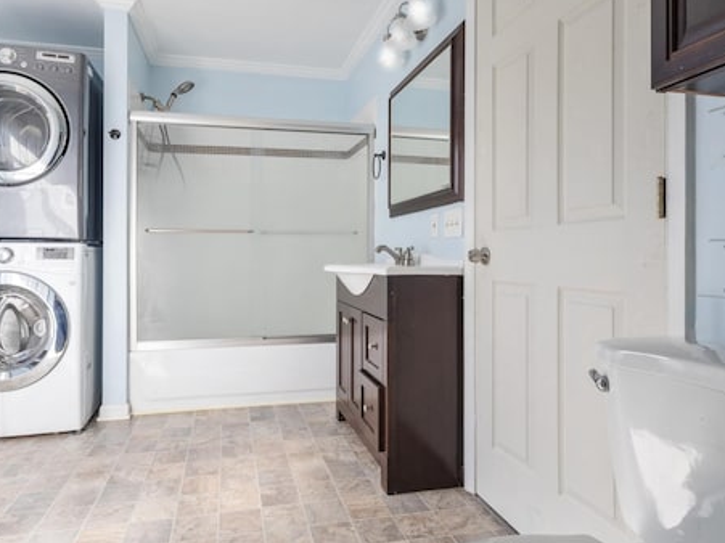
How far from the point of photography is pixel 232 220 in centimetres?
309

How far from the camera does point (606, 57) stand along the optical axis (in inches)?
48.4

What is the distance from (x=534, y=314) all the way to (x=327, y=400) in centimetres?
187

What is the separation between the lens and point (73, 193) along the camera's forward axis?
2.34m

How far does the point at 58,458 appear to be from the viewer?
2.07 metres

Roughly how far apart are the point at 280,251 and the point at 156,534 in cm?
200

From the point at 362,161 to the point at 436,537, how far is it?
235 cm

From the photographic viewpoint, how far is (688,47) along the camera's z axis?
0.80 metres

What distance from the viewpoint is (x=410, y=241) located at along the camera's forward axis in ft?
8.37

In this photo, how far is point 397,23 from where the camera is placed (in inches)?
90.7

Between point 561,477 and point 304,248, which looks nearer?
point 561,477

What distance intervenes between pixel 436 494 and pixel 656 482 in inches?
46.8

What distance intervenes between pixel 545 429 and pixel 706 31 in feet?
3.66

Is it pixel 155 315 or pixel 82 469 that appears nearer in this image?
pixel 82 469

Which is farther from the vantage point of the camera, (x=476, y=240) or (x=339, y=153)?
(x=339, y=153)

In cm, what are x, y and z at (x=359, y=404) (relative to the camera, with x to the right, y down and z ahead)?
(-2, 62, 218)

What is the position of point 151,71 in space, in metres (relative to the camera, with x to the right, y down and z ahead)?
(-1.60, -1.52, 3.30)

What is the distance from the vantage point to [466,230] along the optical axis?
6.15 ft

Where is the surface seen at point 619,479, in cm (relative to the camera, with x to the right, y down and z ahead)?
(46, 37, 88)

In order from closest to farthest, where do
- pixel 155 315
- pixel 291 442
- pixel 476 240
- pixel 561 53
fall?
pixel 561 53 → pixel 476 240 → pixel 291 442 → pixel 155 315

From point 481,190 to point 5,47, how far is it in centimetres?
252

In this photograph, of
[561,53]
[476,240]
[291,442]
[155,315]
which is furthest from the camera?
[155,315]

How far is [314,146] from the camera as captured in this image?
3.22m
